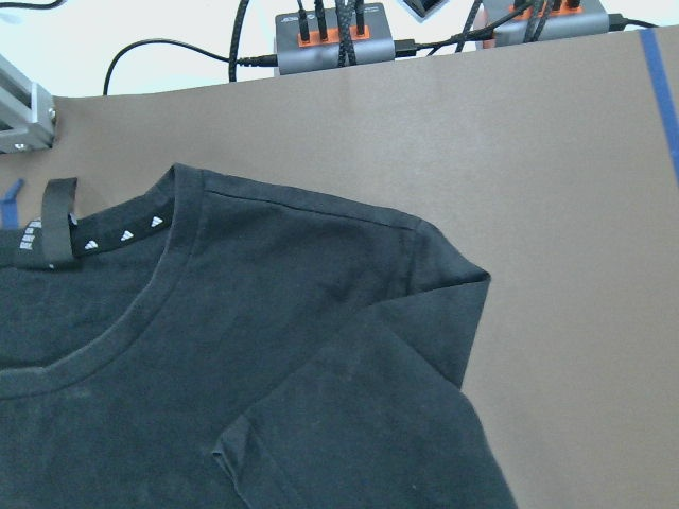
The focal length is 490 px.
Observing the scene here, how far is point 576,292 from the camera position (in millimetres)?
279

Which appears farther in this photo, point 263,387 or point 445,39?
point 445,39

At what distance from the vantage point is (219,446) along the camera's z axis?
0.26 m

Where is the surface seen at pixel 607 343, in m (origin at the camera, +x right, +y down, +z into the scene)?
(0.148, 0.050, 0.273)

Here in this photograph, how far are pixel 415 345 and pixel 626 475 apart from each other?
13.0 centimetres

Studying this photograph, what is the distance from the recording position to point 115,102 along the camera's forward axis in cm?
30.5

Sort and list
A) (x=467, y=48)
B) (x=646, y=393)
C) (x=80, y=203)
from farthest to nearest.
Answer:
(x=467, y=48) → (x=80, y=203) → (x=646, y=393)

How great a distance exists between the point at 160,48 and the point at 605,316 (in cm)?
40.8

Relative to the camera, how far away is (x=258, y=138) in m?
0.30

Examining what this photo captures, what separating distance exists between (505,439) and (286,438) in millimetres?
118

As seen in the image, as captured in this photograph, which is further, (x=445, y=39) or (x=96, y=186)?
(x=445, y=39)

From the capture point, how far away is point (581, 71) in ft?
1.01

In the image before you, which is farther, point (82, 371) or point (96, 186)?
point (96, 186)

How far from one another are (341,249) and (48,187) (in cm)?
17.6

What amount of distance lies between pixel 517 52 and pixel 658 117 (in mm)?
95

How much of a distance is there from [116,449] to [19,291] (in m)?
0.11

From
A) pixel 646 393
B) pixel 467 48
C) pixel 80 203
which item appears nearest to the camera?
pixel 646 393

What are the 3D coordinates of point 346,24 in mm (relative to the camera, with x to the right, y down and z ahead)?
(4, -155, 334)

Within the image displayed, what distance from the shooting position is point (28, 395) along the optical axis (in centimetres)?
26.8

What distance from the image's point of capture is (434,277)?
0.902ft

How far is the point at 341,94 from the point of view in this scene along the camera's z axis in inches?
12.09

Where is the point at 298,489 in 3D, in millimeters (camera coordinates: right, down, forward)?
(-22, 125, 258)

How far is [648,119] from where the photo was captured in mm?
300
